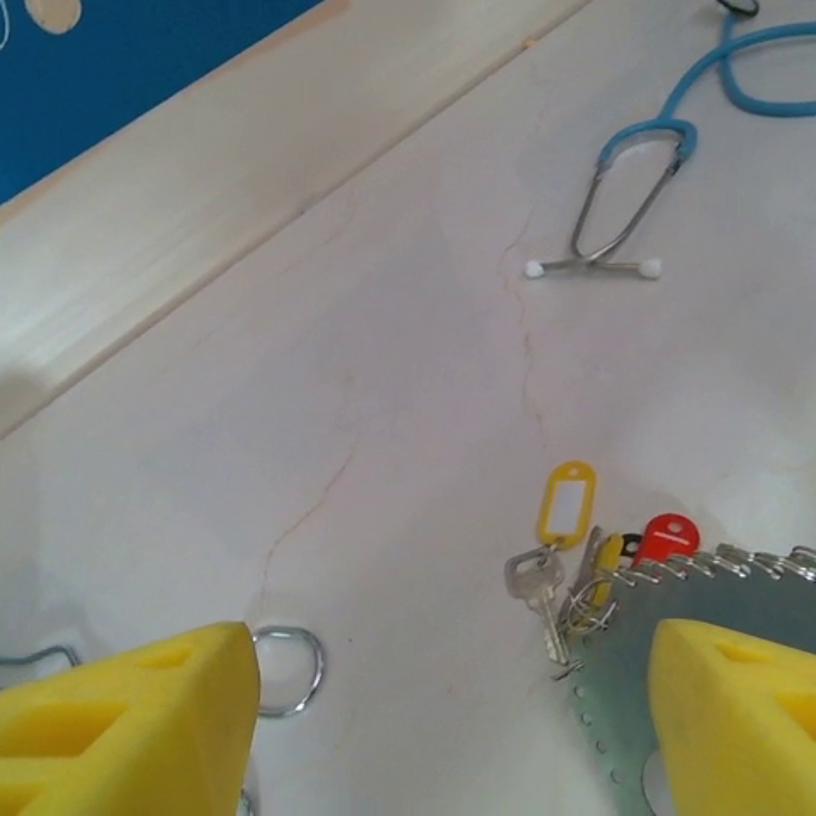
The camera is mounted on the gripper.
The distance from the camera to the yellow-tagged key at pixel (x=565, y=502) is 311 mm.
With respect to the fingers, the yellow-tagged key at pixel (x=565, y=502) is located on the right.
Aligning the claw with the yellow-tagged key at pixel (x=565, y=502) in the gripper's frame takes 55 mm to the right and 102 mm down.
